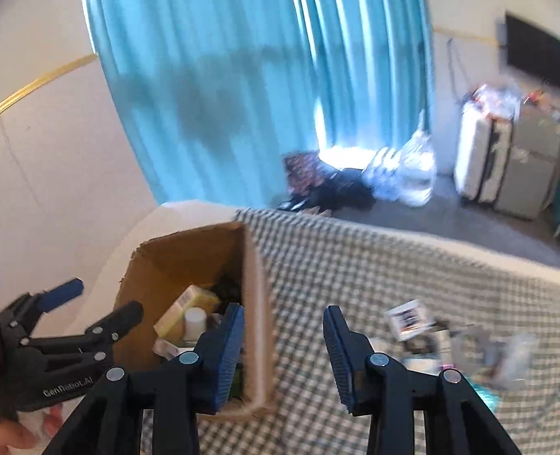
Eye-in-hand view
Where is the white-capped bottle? It is inside the open cardboard box.
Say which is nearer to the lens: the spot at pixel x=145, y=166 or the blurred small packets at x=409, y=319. The blurred small packets at x=409, y=319.
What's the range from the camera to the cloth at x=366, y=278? 42.6 cm.
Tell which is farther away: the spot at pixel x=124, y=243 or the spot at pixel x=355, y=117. The spot at pixel x=355, y=117.
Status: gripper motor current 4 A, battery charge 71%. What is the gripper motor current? 4 A
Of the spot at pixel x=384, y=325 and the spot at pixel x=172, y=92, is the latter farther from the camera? Yes.
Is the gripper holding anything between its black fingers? No, there's nothing held between its fingers.
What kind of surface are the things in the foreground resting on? A checked cloth
